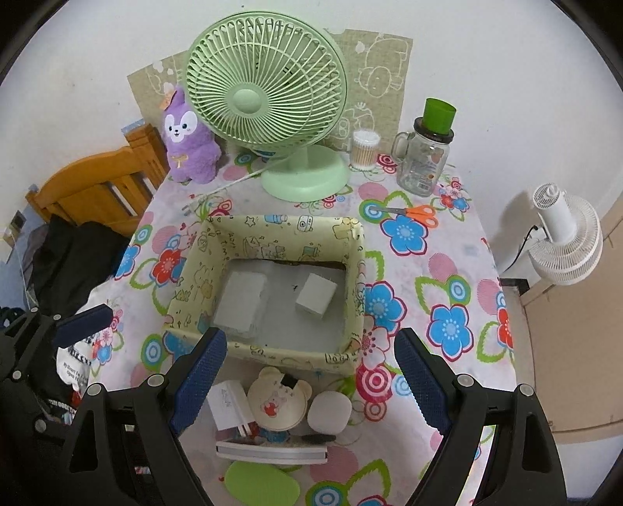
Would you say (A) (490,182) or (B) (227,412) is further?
(A) (490,182)

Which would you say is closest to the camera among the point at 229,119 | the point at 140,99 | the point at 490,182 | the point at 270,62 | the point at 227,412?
the point at 270,62

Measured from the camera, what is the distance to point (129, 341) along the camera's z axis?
0.963ft

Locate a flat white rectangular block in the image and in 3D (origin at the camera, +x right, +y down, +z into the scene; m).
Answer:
(241,301), at (-0.082, 0.043, 0.283)

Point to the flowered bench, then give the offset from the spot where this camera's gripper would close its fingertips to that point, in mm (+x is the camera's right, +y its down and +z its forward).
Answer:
(447, 280), offset (210, -15, 196)

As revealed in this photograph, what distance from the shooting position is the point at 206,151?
0.411 metres

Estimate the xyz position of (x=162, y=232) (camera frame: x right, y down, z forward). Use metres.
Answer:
(-0.286, -0.065, 0.400)

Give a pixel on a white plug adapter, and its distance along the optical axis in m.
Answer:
[230, 403], 0.227 m

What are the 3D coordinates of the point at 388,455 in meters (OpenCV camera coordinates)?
(0.096, 0.229, 0.212)

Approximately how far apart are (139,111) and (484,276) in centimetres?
80.2

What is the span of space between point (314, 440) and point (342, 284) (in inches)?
8.00

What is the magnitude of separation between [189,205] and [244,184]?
12.0cm

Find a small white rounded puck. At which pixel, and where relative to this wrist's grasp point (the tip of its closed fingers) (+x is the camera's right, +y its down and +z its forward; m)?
[329, 412], offset (0.021, 0.129, 0.105)

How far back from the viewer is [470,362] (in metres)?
0.259

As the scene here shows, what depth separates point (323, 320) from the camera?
0.296 metres

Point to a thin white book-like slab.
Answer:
[272,453]

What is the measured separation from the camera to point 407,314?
304mm

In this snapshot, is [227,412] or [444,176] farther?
[444,176]

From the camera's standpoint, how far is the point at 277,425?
9.21 inches

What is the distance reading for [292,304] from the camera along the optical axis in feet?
1.026

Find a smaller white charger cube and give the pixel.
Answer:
(315,297)

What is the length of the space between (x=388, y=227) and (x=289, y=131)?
0.720 feet

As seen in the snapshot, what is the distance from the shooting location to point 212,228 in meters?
0.284
